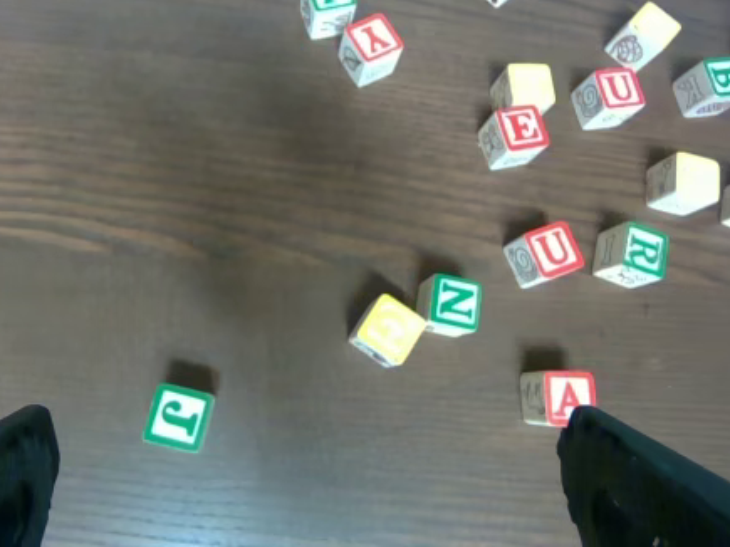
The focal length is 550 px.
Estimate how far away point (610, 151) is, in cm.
38.8
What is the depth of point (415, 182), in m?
0.367
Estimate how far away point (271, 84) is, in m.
0.377
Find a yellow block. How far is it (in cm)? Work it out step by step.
Pixel: (391, 328)
Edges: (367, 315), (413, 346)
Span in the image = √((413 - 367)² + (346 - 315)²) = 55 px
True span ≈ 3.1 cm
Depth = focal length · true span / span in the image = 550 · 3.1 / 55 = 31.0 cm
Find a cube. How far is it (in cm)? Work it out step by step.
Pixel: (648, 32)
Edges: (628, 24), (658, 52)
Span in the image = √((658 - 628)² + (52 - 24)²) = 41 px
True span ≈ 3.0 cm
Depth = focal length · true span / span in the image = 550 · 3.0 / 41 = 40.2 cm
